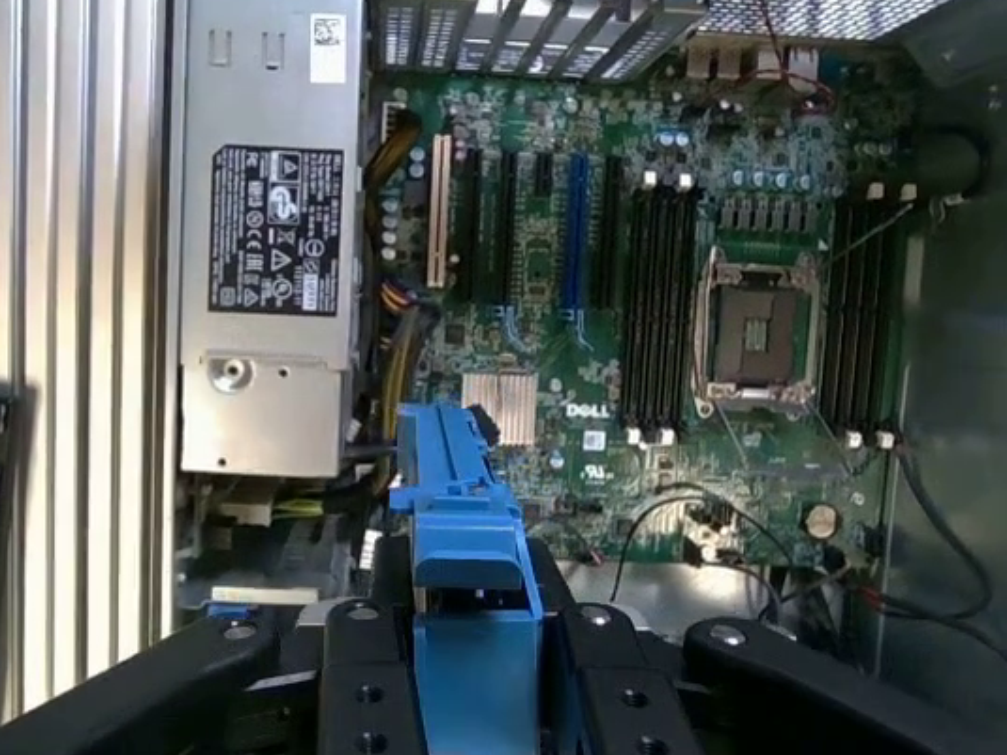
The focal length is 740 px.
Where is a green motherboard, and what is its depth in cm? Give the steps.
Location: (552, 206)
Opposite edges: (643, 84), (653, 500)
Span in the image = √((653 − 643)² + (500 − 84)²) = 416 px
Actual span ≈ 25.2 cm
Distance from the camera = focal length × actual span ÷ span in the image = 740 × 25.2 ÷ 416 = 44.8 cm
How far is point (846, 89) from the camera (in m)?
0.443
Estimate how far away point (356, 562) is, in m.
0.387
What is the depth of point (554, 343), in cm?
44.8
